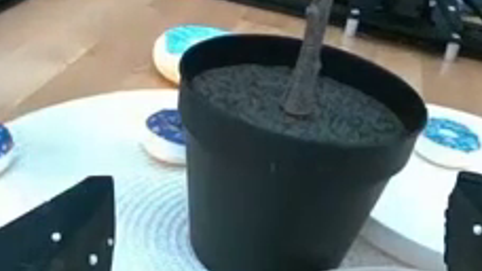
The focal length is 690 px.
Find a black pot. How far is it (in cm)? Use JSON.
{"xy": [294, 159], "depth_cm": 29.0}
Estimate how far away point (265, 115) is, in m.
0.332
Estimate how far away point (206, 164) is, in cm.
32.0
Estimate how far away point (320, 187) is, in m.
0.299
